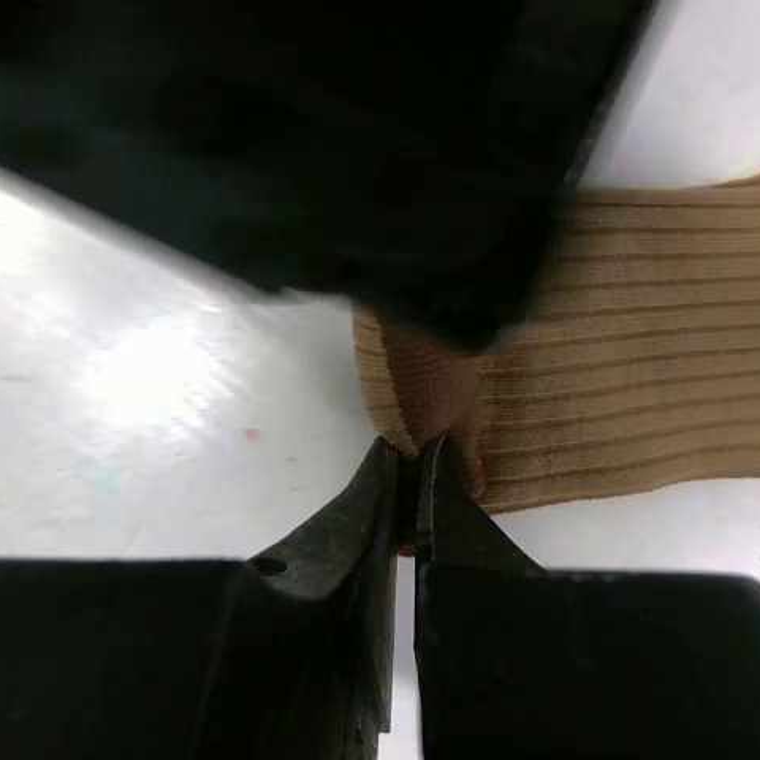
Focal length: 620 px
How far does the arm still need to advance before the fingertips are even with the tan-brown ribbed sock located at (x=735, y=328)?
Roughly 30 millimetres ahead of the tips.

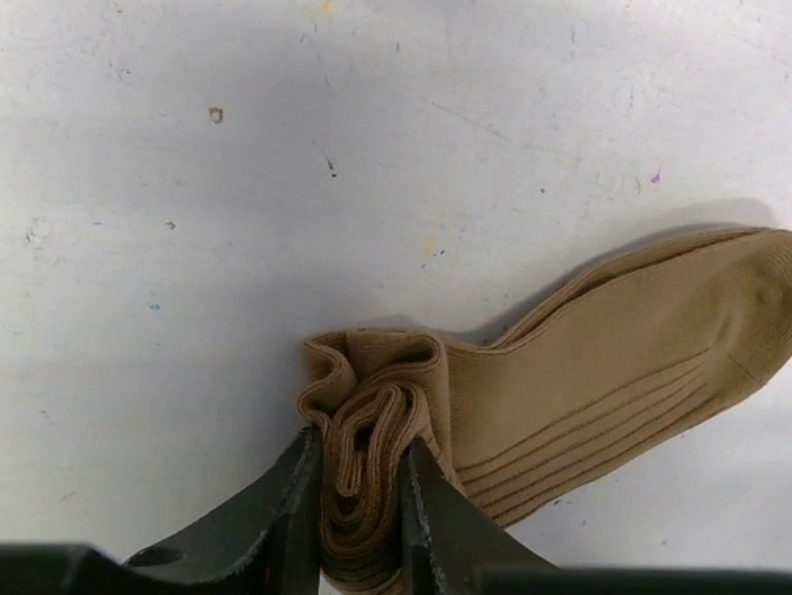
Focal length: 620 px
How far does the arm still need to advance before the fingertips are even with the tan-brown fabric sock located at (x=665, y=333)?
Roughly 53 millimetres ahead of the tips.

